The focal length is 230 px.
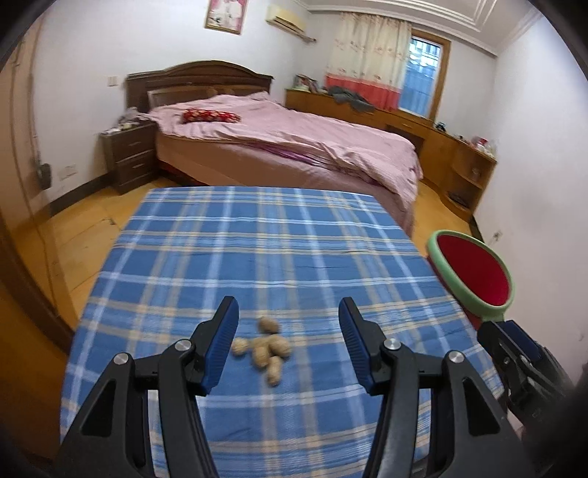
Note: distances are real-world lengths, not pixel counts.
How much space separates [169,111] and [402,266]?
6.638 ft

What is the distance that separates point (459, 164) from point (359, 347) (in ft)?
9.744

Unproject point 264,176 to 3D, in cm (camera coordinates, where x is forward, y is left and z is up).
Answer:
(111.8, 13.6, 33.8)

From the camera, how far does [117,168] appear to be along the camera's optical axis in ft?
4.209

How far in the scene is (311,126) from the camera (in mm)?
1605

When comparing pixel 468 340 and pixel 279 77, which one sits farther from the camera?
pixel 279 77

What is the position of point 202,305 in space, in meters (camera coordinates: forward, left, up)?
(0.250, 0.106, -0.075)

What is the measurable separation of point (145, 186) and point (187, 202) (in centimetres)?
155.4

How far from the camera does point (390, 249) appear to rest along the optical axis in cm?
39.3

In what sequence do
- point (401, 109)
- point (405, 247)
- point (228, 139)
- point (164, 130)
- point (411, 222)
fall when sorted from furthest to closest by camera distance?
point (401, 109) > point (164, 130) > point (228, 139) > point (411, 222) > point (405, 247)

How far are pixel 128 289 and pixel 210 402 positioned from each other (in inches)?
7.21

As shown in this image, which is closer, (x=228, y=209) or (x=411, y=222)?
(x=228, y=209)

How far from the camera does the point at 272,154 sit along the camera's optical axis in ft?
3.569

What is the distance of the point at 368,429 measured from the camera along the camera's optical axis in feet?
0.505

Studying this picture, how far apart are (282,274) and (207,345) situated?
237 millimetres

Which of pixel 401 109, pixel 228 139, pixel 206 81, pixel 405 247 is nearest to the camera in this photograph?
pixel 405 247

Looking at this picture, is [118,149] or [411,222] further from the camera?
[118,149]

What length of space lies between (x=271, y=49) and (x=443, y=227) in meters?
3.178

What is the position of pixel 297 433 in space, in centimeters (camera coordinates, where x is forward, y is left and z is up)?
(15.2, -0.5, -17.3)

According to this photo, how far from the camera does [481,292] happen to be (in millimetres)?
408

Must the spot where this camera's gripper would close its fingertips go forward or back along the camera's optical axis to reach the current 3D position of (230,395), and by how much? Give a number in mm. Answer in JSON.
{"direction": "forward", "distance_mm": 43}

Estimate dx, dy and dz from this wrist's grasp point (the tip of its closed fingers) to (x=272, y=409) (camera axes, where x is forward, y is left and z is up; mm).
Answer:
(38, 18, -120)

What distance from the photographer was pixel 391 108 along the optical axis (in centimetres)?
273.8

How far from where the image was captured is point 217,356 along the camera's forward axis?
75 mm

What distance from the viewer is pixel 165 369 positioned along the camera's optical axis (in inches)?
2.27

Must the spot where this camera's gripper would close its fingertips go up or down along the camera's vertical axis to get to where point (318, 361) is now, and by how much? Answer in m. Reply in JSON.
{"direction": "down", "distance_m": 0.091}

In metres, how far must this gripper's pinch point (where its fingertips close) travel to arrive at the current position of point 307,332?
0.132
